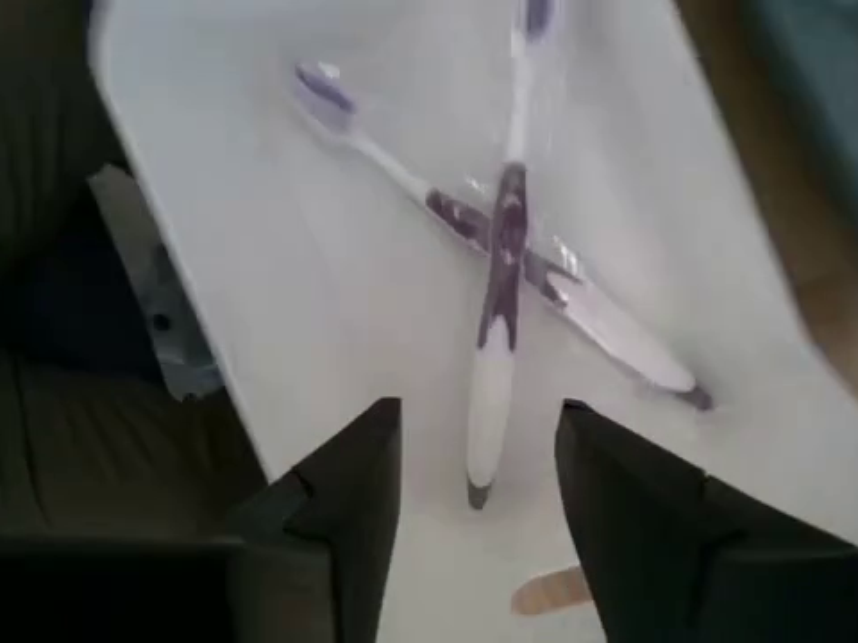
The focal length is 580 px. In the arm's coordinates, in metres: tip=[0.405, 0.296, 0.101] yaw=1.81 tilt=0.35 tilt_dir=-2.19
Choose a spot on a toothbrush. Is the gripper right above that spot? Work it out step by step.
Toothbrush: pixel (571, 293)
Where the gripper would land: (519, 351)
Gap right in the image: about 0.017 m
Gap up in the image: about 0.020 m
Image right, in the arm's axes = (cos(yaw), sin(yaw)) = (cos(1.81), sin(1.81)) = (-0.237, 0.972)
Image up, in the arm's axes = (-sin(yaw), cos(yaw)) = (-0.972, -0.237)
Move = gap right * image right + gap up * image up = 0.017 * (-0.237, 0.972) + 0.020 * (-0.972, -0.237) = (-0.023, 0.012) m
Target = tip + move = (0.405, 0.296) + (-0.023, 0.012) = (0.382, 0.308) m
Length of the move = sqrt((-0.023)^2 + 0.012^2) = 0.026 m
Lined up (within 0.02 m)? 0.026 >= 0.02, so no
